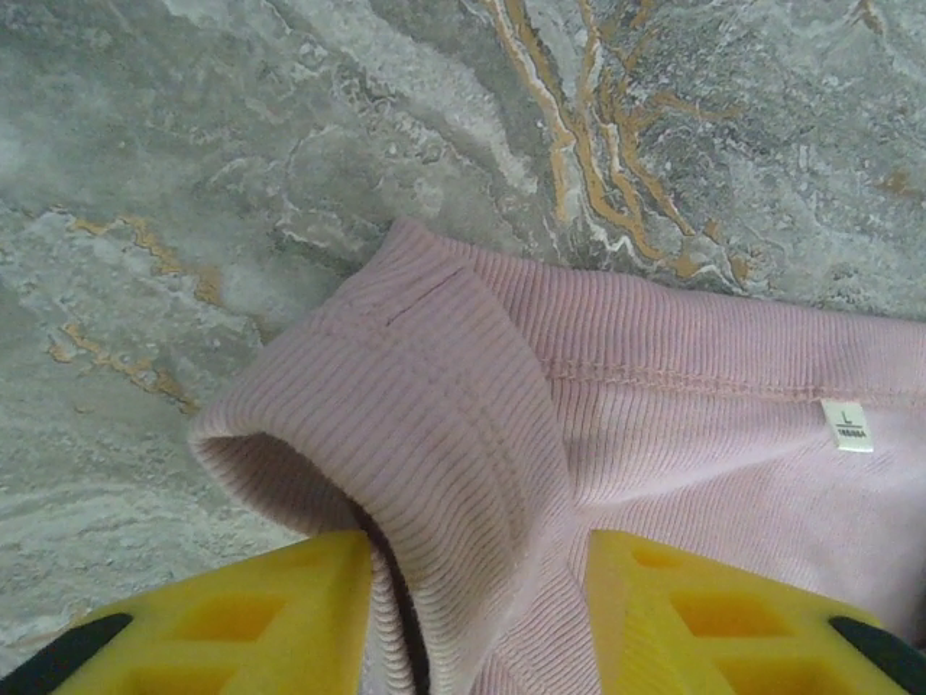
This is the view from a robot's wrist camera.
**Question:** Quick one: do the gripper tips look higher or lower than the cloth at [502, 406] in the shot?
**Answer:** Lower.

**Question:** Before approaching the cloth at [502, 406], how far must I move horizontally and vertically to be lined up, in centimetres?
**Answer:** 0.4 cm right; 2.6 cm up.

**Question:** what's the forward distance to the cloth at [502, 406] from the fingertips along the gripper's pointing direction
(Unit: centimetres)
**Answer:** 0.6 cm.

